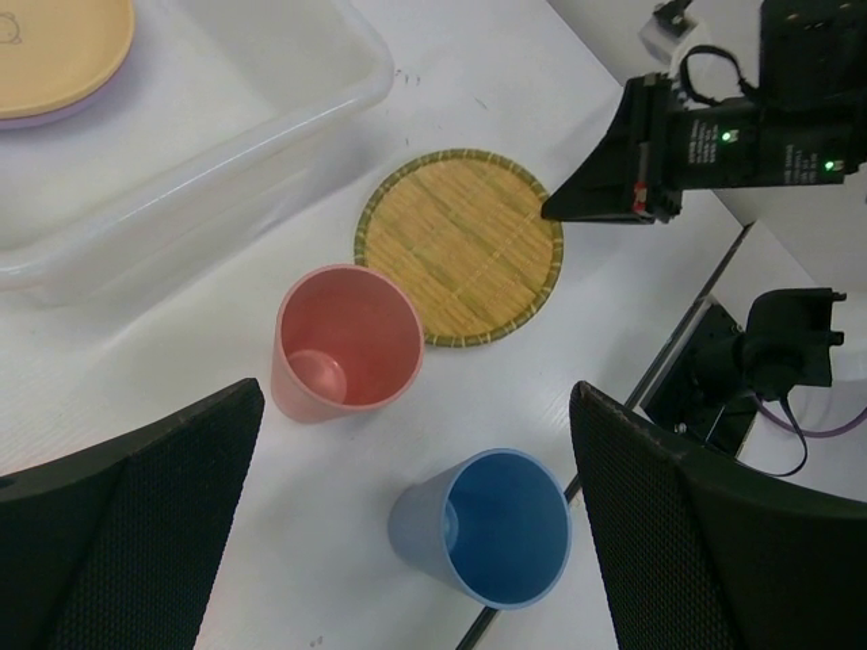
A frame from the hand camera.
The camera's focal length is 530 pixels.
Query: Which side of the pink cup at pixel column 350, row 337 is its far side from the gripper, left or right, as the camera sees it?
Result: left
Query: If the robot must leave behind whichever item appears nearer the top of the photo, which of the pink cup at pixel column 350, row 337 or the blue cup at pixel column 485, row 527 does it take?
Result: the blue cup
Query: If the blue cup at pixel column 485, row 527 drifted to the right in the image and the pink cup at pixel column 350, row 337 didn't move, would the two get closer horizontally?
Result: no
